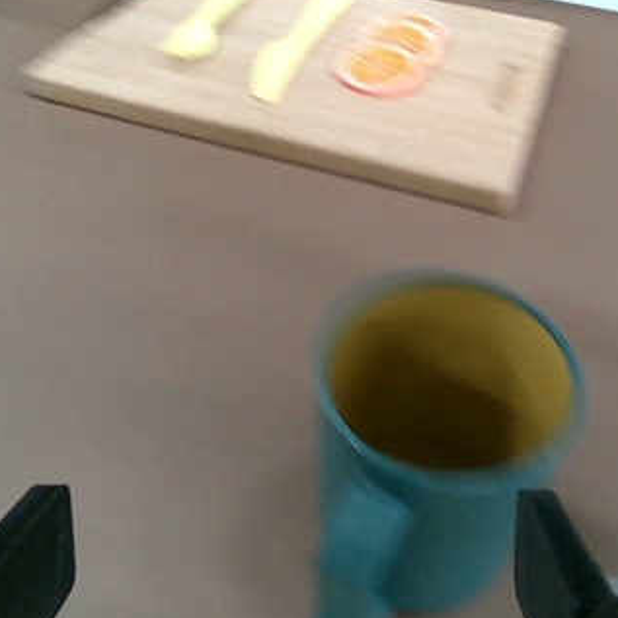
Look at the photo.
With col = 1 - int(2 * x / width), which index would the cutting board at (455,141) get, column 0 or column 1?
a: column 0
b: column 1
a
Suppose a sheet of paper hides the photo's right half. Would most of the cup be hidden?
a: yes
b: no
a
